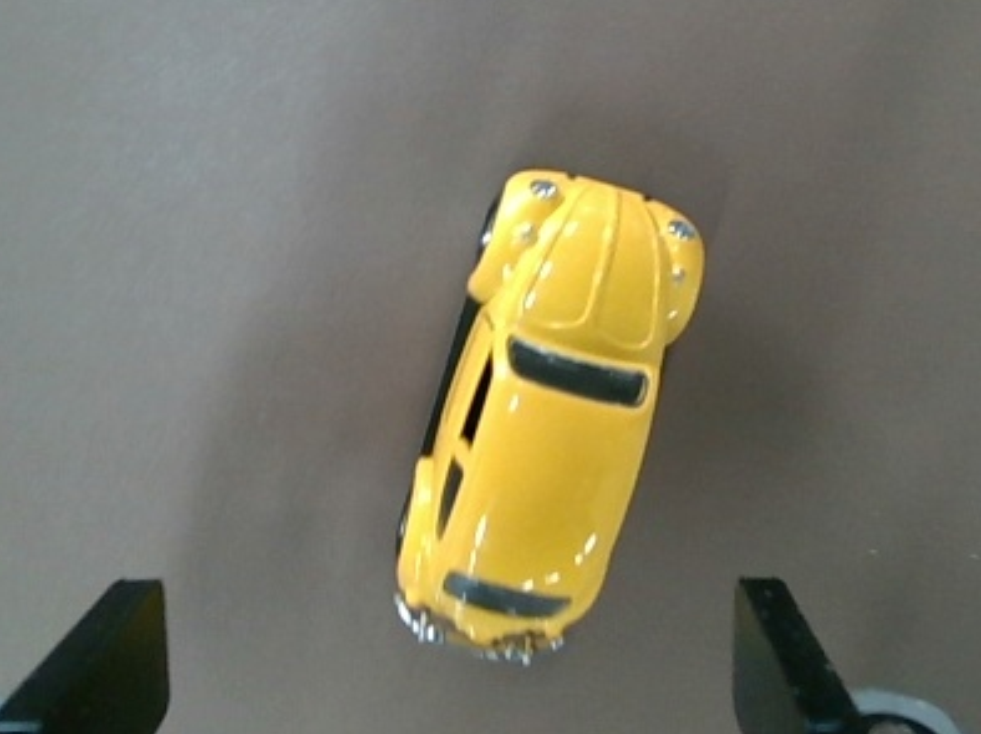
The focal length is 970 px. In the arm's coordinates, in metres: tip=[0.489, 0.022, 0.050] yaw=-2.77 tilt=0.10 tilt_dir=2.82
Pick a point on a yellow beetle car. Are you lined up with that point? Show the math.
Yellow beetle car: at (549, 416)
Where the gripper would land: (450, 513)
Error right in the image ≈ 0.020 m
Error up in the image ≈ 0.021 m
Image right, in the arm's axes = (cos(yaw), sin(yaw)) = (cos(-2.77), sin(-2.77)) = (-0.932, -0.363)
Image up, in the arm's axes = (-sin(yaw), cos(yaw)) = (0.363, -0.932)
Move = error right · image right + error up · image up = 0.020 · (-0.932, -0.363) + 0.021 · (0.363, -0.932) = (-0.011, -0.027) m
New position = tip + move = (0.489, 0.022) + (-0.011, -0.027) = (0.478, -0.005) m
Distance to move = √((-0.011)² + (-0.027)²) = 0.029 m
Lined up (within 0.02 m)? 0.029 ≥ 0.02, so no
